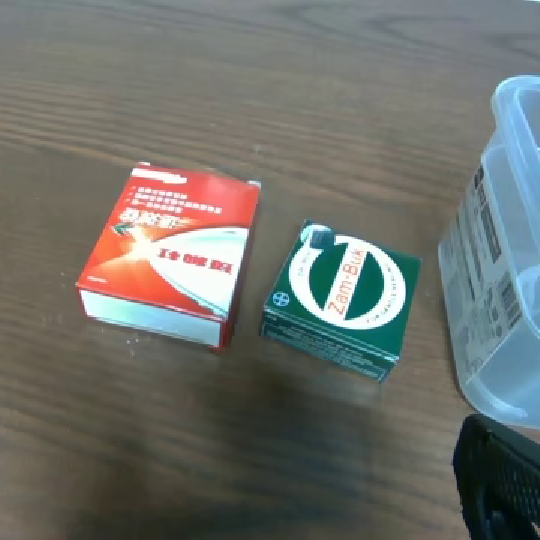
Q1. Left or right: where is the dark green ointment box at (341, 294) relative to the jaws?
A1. Right

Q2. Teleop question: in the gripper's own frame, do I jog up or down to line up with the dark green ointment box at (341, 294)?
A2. Down

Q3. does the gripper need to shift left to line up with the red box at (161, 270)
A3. Yes

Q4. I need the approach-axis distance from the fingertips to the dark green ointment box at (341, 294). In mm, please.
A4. 128 millimetres

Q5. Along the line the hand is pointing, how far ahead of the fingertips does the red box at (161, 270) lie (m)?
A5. 0.13 metres

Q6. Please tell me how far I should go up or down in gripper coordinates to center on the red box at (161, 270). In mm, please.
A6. Down: 28 millimetres

